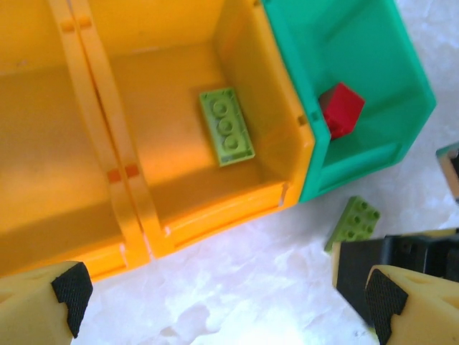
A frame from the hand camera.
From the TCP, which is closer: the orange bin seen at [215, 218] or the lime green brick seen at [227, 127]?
The orange bin
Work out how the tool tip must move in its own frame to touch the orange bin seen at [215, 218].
Left: 0.8 cm, down: 4.5 cm, forward: 9.8 cm
